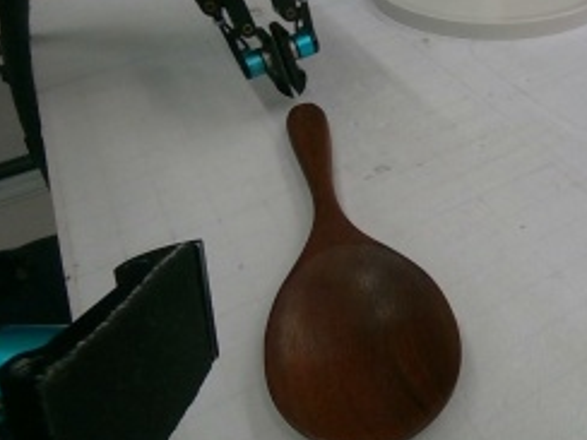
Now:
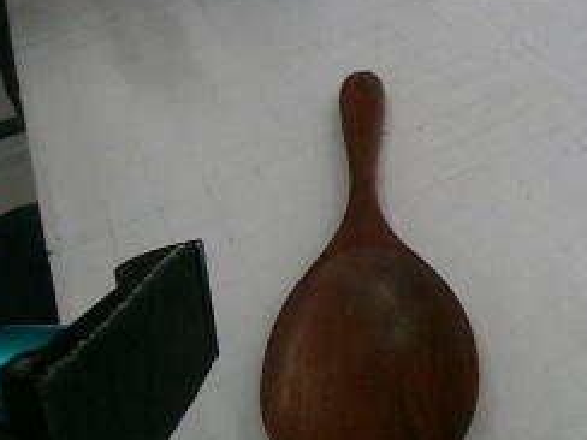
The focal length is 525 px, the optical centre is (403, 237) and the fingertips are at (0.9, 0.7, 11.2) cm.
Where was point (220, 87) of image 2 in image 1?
[231, 126]
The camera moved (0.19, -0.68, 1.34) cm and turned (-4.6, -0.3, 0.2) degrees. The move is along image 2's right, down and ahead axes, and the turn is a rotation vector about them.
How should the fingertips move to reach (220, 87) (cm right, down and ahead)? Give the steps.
In image 1: (231, 126)
Lens distortion: small, but the shift is too small to rely on once the turn is undone
Depth ~ 30.2 cm
Right of the camera = (x - centre x) * depth / focal length = (220 - 403) * 30.2 / 525 = -10.5 cm
Down from the camera = (y - centre y) * depth / focal length = (87 - 237) * 30.2 / 525 = -8.6 cm
Offset = (right, down, depth) - fingertips = (-10.5, -8.6, 30.2) - (0.9, 0.7, 11.2) = (-11.4, -9.3, 19.0) cm
Would closing now pinch that exact spot? no
